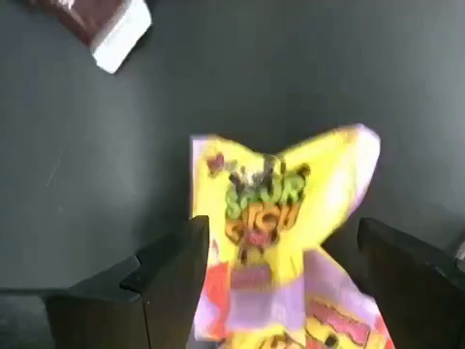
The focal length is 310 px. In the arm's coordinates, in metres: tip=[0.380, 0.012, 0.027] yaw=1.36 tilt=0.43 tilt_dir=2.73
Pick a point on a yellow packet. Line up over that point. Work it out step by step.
Yellow packet: at (273, 223)
Where the gripper would land: (286, 232)
Offset right in the picture: about -0.006 m
Offset up in the picture: about 0.003 m
Picture right, in the arm's axes = (cos(yaw), sin(yaw)) = (cos(1.36), sin(1.36)) = (0.209, 0.978)
Picture up, in the arm's axes = (-sin(yaw), cos(yaw)) = (-0.978, 0.209)
Move = offset right * picture right + offset up * picture up = -0.006 * (0.209, 0.978) + 0.003 * (-0.978, 0.209) = (-0.004, -0.005) m
Goal = tip + move = (0.380, 0.012) + (-0.004, -0.005) = (0.376, 0.007) m
Length of the move = sqrt((-0.004)^2 + (-0.005)^2) = 0.006 m
Lined up to begin with (within 0.02 m)? 0.006 < 0.02, so yes
